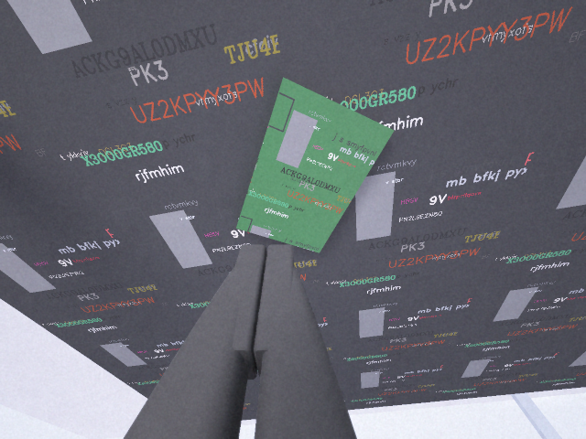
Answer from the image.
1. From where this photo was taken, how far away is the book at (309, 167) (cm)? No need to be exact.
about 25 cm
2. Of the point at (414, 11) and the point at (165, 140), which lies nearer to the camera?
the point at (414, 11)
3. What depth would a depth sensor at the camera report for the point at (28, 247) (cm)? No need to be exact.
about 32 cm
